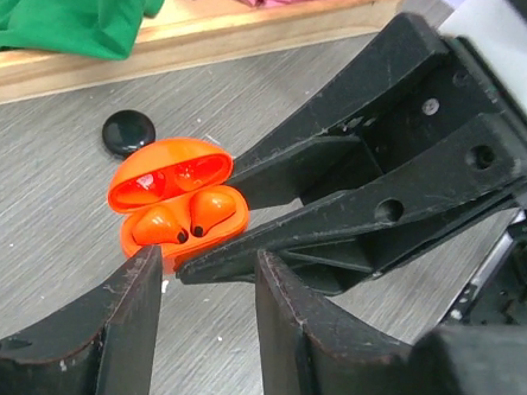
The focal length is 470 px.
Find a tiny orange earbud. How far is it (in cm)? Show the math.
Pixel: (214, 205)
Edge pixels: (192, 220), (228, 194)
Span in pixels = sqrt((228 - 192)^2 + (220 - 194)^2) = 44 px
Actual span ≈ 1.6 cm
Distance from the camera = focal length * actual span / span in pixels = 470 * 1.6 / 44 = 17.1 cm
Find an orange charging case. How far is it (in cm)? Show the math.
Pixel: (173, 167)
Edge pixels: (157, 141), (193, 255)
Span in pixels = sqrt((193 - 157)^2 + (255 - 141)^2) = 120 px
Actual span ≈ 4.3 cm
Distance from the camera = focal length * actual span / span in pixels = 470 * 4.3 / 120 = 16.8 cm
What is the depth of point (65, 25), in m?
0.403
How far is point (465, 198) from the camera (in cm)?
14.6
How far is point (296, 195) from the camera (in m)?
0.221
